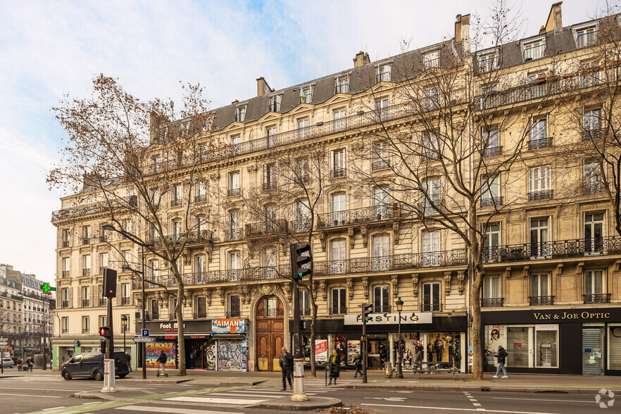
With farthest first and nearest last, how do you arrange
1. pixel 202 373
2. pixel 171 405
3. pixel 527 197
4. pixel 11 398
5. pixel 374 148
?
pixel 202 373, pixel 527 197, pixel 374 148, pixel 11 398, pixel 171 405

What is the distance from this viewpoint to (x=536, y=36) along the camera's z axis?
96.3 ft

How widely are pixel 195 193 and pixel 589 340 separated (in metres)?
26.6

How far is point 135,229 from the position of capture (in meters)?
42.4

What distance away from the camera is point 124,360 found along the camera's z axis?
29938 mm

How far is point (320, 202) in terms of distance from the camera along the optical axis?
33.1m

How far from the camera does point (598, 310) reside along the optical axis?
81.6ft

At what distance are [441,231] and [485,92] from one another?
30.7 ft

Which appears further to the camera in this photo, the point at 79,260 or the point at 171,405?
the point at 79,260

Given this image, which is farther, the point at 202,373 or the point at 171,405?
the point at 202,373

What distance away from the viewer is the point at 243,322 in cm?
3450

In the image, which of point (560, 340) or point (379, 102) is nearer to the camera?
point (560, 340)

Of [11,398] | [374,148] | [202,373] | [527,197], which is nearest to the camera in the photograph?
[11,398]

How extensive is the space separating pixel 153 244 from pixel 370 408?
28664mm

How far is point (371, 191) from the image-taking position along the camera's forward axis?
30.0 metres

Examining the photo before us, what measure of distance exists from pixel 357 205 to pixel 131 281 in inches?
834

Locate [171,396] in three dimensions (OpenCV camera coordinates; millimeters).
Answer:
(-4674, 6354, 17531)

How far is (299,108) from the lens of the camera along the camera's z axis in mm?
35094

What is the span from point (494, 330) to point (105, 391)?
19.2 m

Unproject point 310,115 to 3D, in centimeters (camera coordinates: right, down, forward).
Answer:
(-2, -610, 3488)

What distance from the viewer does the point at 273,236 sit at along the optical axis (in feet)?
95.5

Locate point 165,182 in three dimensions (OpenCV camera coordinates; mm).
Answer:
(-8101, -1360, 29203)

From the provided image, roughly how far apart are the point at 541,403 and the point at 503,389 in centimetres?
431
